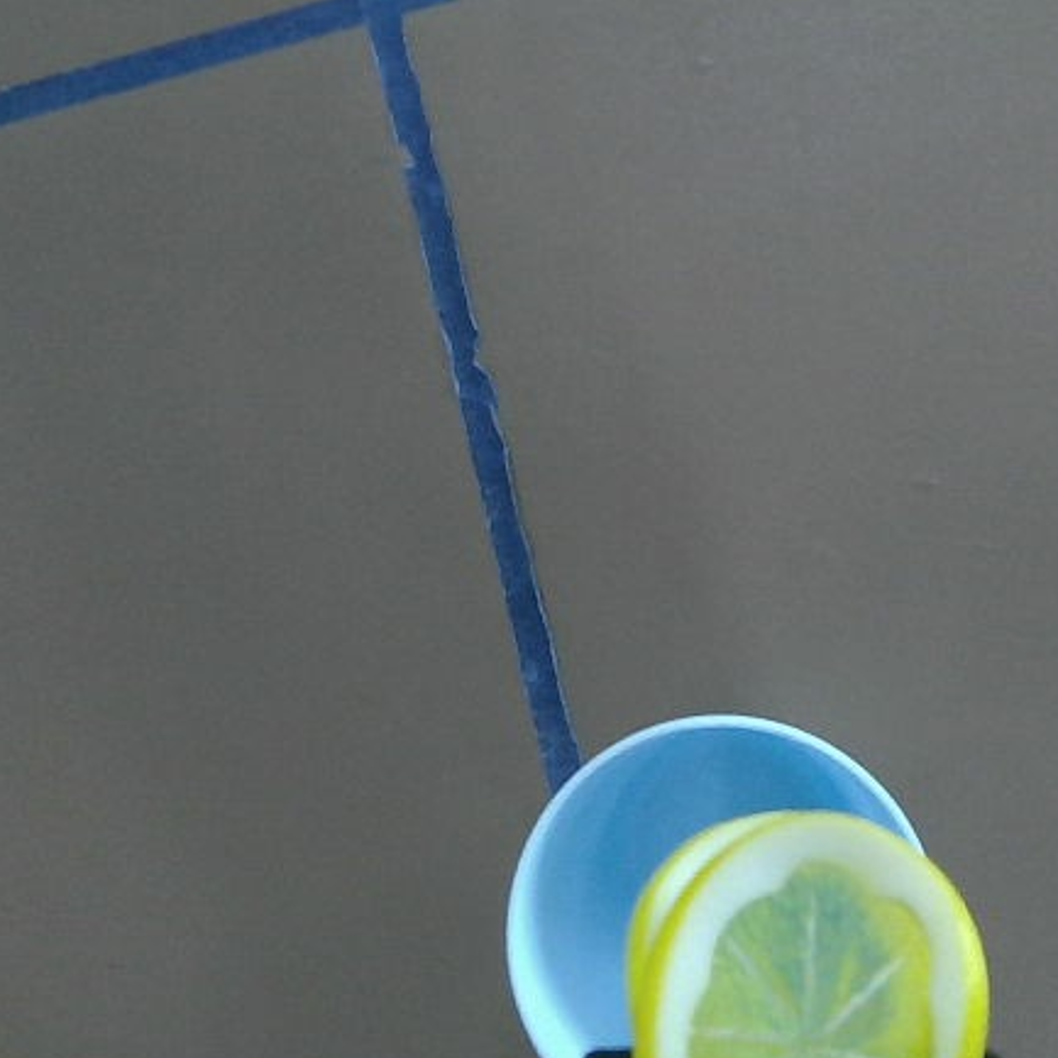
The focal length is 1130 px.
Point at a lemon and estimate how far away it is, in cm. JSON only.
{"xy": [805, 956], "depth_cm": 13.7}
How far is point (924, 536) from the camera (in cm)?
28.9
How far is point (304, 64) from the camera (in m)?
0.305
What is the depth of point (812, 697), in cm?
28.7
